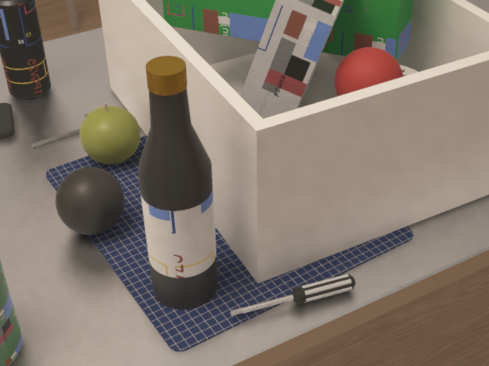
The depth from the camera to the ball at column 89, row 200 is 736 mm.
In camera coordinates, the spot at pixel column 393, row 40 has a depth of 803 mm.
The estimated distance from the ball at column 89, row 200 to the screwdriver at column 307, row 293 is 222 mm.
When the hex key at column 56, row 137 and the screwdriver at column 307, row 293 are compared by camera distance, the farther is the hex key.
